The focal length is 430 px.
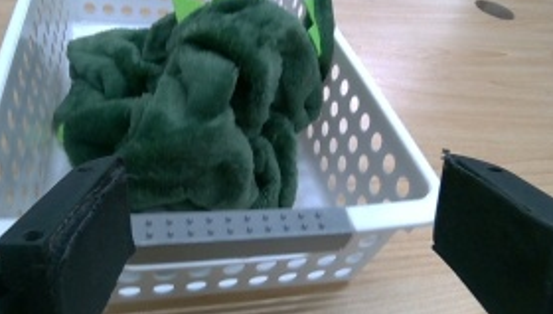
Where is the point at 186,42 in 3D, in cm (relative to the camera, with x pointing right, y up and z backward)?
(-3.8, 4.9, -17.9)

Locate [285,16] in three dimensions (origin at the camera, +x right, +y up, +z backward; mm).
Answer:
(3, 61, -186)

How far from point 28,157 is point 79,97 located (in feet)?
0.160

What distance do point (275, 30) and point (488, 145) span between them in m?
0.227

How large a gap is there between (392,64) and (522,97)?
121mm

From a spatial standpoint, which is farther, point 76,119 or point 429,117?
point 429,117

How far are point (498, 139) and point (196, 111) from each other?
0.888ft

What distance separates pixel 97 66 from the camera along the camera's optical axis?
23.0 cm

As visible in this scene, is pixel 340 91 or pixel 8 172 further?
pixel 340 91

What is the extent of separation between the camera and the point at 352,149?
0.228m

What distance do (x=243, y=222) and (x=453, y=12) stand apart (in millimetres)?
466

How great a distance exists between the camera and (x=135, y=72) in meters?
0.221

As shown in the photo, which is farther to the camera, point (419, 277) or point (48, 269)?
point (419, 277)

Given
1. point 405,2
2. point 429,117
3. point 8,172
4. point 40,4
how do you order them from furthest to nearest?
point 405,2, point 429,117, point 40,4, point 8,172

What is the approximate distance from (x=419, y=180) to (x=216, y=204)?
8.4 cm

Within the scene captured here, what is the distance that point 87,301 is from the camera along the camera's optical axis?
72 millimetres

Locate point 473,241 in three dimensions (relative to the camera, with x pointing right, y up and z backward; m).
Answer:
(0.039, -0.017, -0.090)

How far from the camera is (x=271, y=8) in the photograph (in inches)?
7.34

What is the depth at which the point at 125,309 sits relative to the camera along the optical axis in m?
0.183

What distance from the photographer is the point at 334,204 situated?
24.4cm

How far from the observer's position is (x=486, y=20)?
1.692 feet

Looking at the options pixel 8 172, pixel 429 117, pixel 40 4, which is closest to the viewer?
pixel 8 172

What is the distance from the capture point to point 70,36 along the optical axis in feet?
0.986
